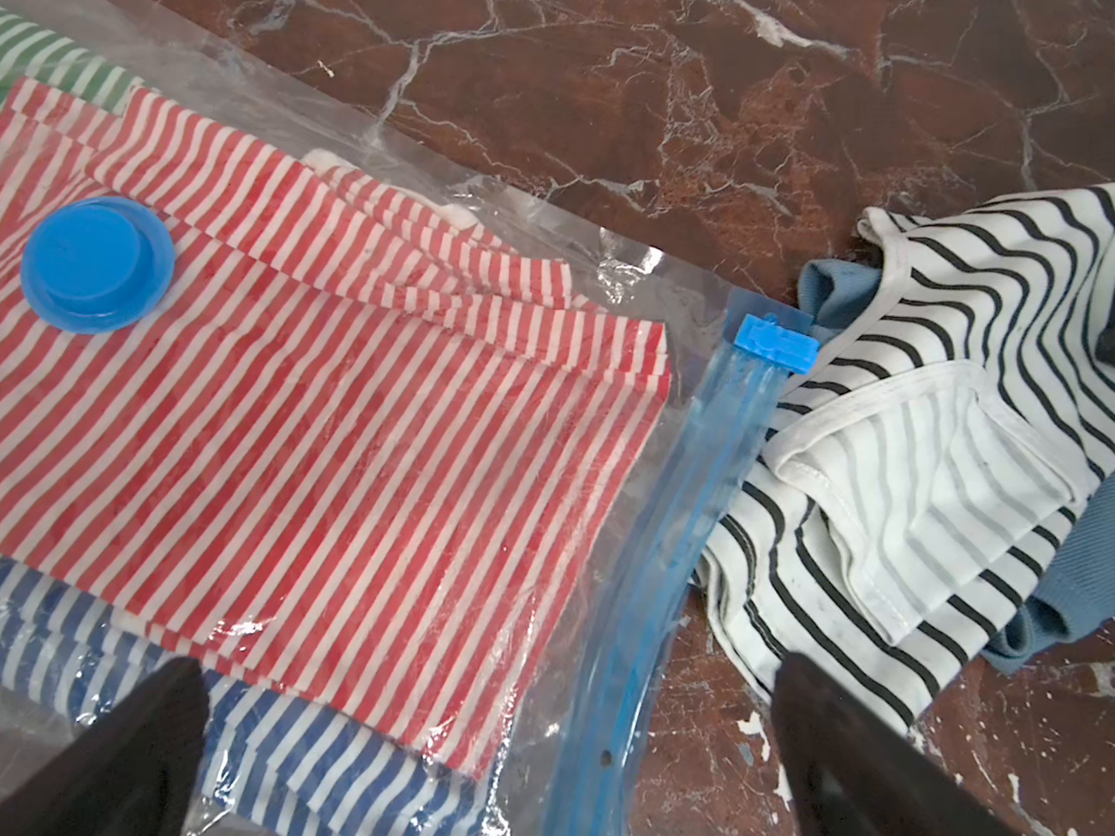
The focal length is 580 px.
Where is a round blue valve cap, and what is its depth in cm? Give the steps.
Pixel: (96, 270)
Opposite edges: (77, 203), (118, 328)
Apparent size = sqrt((118 - 77)^2 + (328 - 203)^2) = 132 px
True size: about 4.8 cm
Distance = focal length * true size / apparent size = 580 * 4.8 / 132 = 21.1 cm
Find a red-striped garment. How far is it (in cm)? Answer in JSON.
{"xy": [324, 466], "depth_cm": 22.5}
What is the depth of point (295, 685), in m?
0.20
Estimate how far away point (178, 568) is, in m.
0.20
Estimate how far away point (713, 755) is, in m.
0.23
